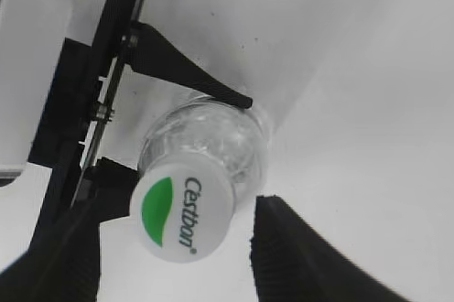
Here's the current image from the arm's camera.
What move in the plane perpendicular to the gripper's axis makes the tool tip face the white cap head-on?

2 millimetres right, 1 millimetre up

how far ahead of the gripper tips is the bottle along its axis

19 millimetres

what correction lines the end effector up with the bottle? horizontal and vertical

8 millimetres right, 11 millimetres up

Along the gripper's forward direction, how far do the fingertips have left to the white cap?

12 millimetres

